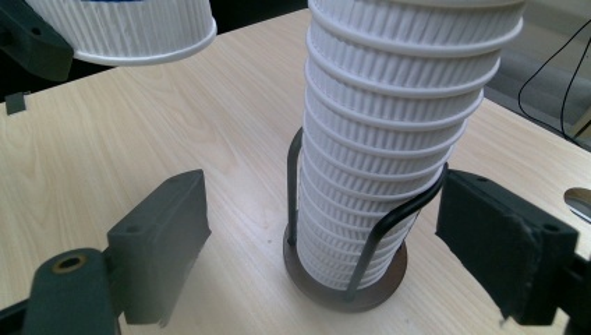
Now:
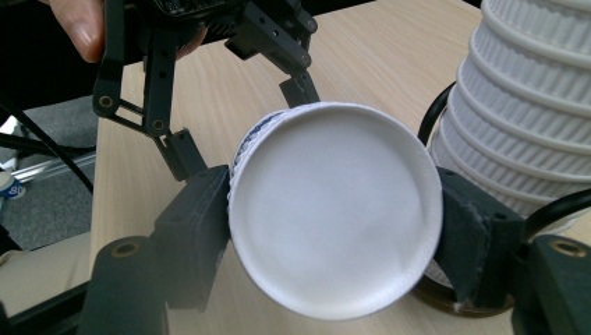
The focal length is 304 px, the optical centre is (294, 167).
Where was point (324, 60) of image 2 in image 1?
[215, 85]
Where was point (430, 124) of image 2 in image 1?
[292, 157]
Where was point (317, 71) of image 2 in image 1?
[208, 97]
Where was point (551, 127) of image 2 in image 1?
[362, 163]
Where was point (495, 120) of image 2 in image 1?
[327, 159]
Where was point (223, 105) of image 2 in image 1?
[112, 143]
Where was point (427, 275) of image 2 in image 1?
[321, 283]
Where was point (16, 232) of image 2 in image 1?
out of view
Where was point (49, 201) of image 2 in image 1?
out of view
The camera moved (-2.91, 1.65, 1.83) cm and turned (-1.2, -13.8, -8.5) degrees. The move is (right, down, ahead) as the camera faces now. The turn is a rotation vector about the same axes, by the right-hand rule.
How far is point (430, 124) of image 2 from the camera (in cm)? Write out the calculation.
Match in image 1: (292, 157)
Lens distortion: small
With the camera's turn undone = (292, 157) rotated by (1.2, 13.8, 8.5) degrees = (368, 156)
Parallax in x = 368 - 430 = -62 px
Pixels from centre = 368 - 294 = 74 px
Depth = (focal length × move right - pixels from centre × move ahead) / parallax = (304 × (-2.91) - 74 × 1.83) / (-62) = (-884.64 - 135.42) / (-62) = -1020.06 / (-62) = 16.5 cm
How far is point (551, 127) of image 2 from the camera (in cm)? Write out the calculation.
Match in image 1: (362, 163)
Lens distortion: small
With the camera's turn undone = (362, 163) rotated by (1.2, 13.8, 8.5) degrees = (445, 173)
Parallax in x = 445 - 551 = -106 px
Pixels from centre = 445 - 294 = 151 px
Depth = (focal length × move right - pixels from centre × move ahead) / parallax = (304 × (-2.91) - 151 × 1.83) / (-106) = (-884.64 - 276.33) / (-106) = -1160.97 / (-106) = 11.0 cm
